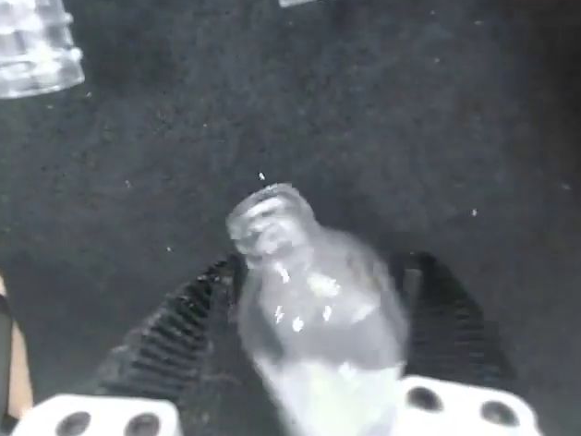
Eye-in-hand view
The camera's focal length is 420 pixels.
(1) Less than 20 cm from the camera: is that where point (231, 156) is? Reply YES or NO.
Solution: YES
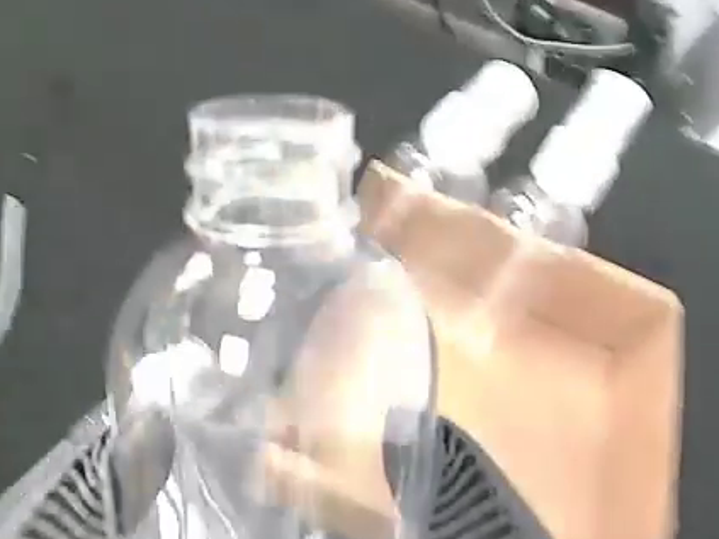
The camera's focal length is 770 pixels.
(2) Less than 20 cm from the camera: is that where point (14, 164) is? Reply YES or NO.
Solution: NO
